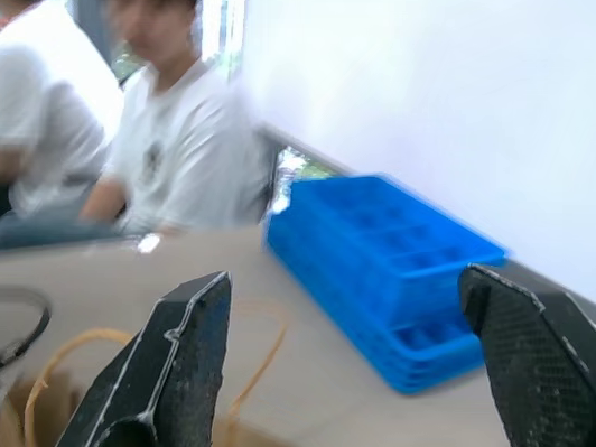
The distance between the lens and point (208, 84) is 0.946 m.
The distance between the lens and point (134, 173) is 1.071 m.
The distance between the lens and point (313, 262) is 0.623 m.
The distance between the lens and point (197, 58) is 0.979 m.
